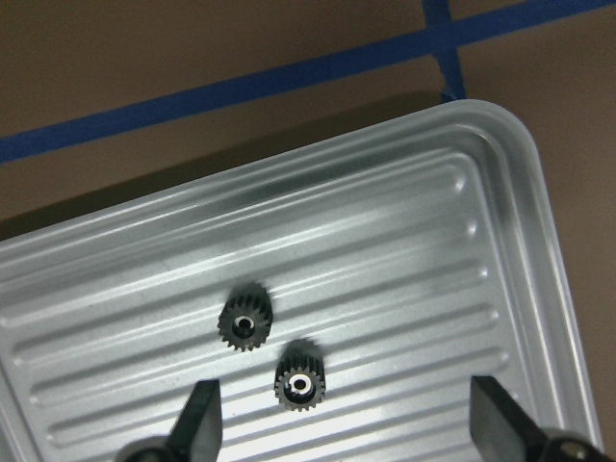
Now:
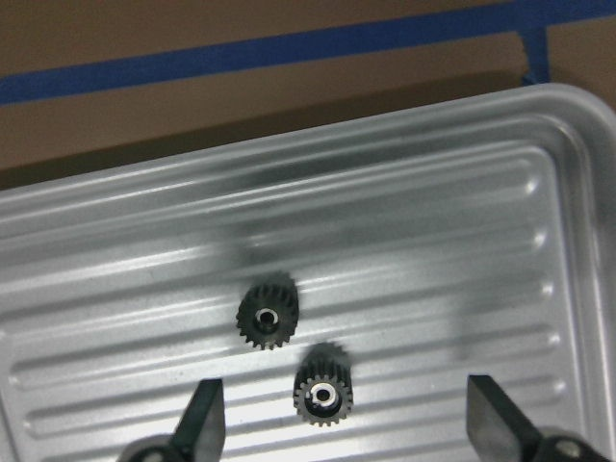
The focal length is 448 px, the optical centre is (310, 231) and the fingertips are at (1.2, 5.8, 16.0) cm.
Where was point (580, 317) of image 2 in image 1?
[515, 294]
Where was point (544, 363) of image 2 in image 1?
[488, 337]
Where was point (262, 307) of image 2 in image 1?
[239, 315]
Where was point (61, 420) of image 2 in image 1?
[78, 429]
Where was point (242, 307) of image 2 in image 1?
[222, 317]
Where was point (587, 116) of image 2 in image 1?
[497, 124]
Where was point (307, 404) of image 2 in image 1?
[287, 394]
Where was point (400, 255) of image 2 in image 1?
[354, 257]
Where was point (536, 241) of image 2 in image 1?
[469, 232]
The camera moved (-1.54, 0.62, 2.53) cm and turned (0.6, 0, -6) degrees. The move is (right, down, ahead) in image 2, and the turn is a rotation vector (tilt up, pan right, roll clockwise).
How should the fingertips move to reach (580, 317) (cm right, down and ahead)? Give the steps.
In image 1: (515, 294)
Lens distortion: small
Corrected for the turn = (515, 294) rotated by (-0.6, 0, 6) degrees = (507, 320)
Parallax in x = 507 − 580 = -73 px
Pixels from centre = 507 − 310 = 197 px
Depth = (focal length × move right − pixels from centre × move ahead) ÷ parallax = (448 × (-1.54) − 197 × 2.53) ÷ (-73) = (-689.92 − 498.41) ÷ (-73) = -1188.33 ÷ (-73) = 16.3 cm
Right of the camera = (x − centre x) × depth ÷ focal length = (580 − 310) × 16.3 ÷ 448 = 9.8 cm
Down from the camera = (y − centre y) × depth ÷ focal length = (317 − 231) × 16.3 ÷ 448 = 3.1 cm
Offset = (right, down, depth) − fingertips = (9.8, 3.1, 16.3) − (1.2, 5.8, 16.0) = (8.6, -2.7, 0.3) cm
Is that point where the fingertips would close? no
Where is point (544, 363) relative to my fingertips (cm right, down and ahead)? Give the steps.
In image 1: (488, 337)
Lens distortion: small
Corrected for the turn = (488, 337) rotated by (-0.6, 0, 6) degrees = (476, 360)
Parallax in x = 476 − 544 = -68 px
Pixels from centre = 476 − 310 = 166 px
Depth = (focal length × move right − pixels from centre × move ahead) ÷ parallax = (448 × (-1.54) − 166 × 2.53) ÷ (-68) = (-689.92 − 419.98) ÷ (-68) = -1109.9 ÷ (-68) = 16.3 cm
Right of the camera = (x − centre x) × depth ÷ focal length = (544 − 310) × 16.3 ÷ 448 = 8.5 cm
Down from the camera = (y − centre y) × depth ÷ focal length = (363 − 231) × 16.3 ÷ 448 = 4.8 cm
Offset = (right, down, depth) − fingertips = (8.5, 4.8, 16.3) − (1.2, 5.8, 16.0) = (7.3, -1.0, 0.3) cm
Is that point where the fingertips would close? no
